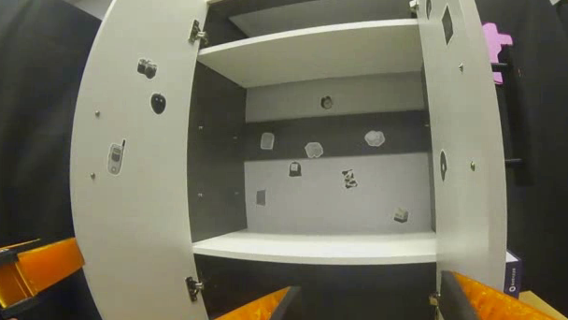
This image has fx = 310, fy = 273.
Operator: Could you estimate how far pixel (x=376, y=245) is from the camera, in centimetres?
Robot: 56.7
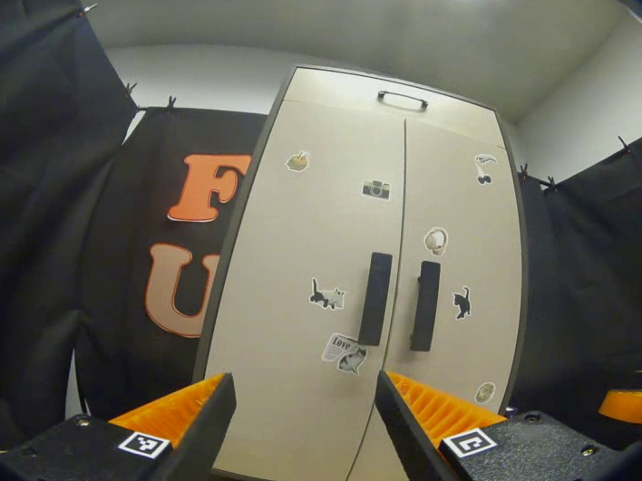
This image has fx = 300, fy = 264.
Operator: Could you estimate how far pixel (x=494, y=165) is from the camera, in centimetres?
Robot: 48.8
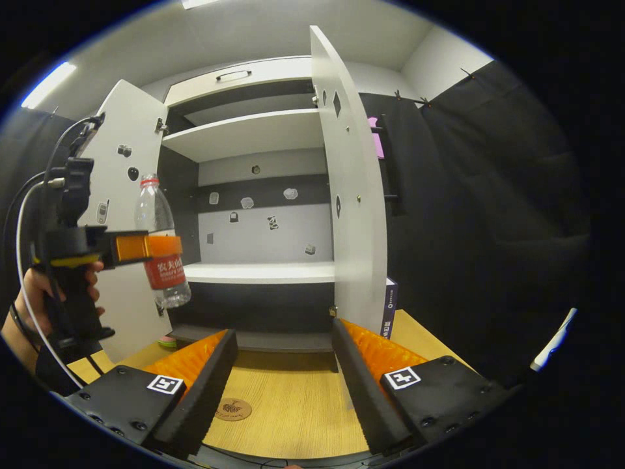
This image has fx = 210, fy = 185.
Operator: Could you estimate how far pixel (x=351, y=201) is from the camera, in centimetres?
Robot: 27.9
